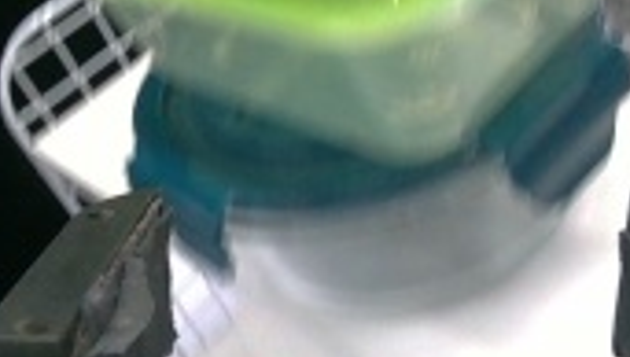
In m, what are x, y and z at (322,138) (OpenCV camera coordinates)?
(0.002, -0.010, 0.203)

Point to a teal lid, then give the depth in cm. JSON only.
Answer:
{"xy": [377, 174], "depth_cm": 19.7}

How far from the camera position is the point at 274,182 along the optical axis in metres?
0.205

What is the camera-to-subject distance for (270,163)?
0.208 metres

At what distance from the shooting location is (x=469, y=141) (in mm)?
191

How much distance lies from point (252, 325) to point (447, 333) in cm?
30.5

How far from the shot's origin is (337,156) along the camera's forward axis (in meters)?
0.201

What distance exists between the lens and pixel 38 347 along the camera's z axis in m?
0.070

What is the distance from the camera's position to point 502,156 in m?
0.189

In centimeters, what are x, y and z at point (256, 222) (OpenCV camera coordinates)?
(-1.5, 1.2, 20.8)

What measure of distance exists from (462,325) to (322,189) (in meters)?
0.068

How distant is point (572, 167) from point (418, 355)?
73 millimetres

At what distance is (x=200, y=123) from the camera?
0.740 feet

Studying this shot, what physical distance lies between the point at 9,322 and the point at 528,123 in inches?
5.71

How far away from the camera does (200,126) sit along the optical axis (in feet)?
0.739
